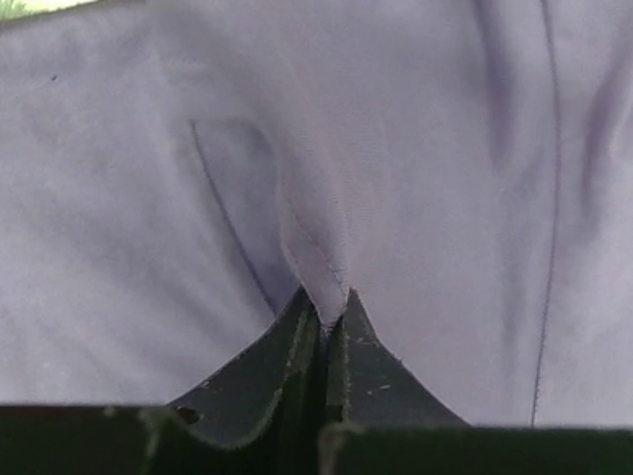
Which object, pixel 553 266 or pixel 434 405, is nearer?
pixel 434 405

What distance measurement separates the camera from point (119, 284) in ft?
0.659

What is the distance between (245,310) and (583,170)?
0.123 meters

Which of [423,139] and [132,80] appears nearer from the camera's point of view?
[132,80]

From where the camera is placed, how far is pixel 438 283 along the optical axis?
22.1cm

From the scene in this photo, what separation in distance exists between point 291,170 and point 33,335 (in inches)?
3.68

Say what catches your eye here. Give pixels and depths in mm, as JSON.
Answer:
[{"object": "cloth", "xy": [490, 123], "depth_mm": 208}]

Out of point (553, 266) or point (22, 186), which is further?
point (553, 266)

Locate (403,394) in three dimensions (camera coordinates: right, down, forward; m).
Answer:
(0.012, 0.021, 0.085)

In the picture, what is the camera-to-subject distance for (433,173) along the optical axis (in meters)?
0.211

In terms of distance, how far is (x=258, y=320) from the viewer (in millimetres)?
211

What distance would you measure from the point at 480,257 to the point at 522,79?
62mm

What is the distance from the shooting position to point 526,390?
234 millimetres

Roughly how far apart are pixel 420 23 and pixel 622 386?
15.8cm

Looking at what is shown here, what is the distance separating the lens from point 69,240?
19.3 centimetres

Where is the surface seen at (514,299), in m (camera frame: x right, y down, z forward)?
(0.071, 0.022, 0.225)

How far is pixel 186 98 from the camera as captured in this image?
189 millimetres

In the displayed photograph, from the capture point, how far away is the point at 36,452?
0.033 m
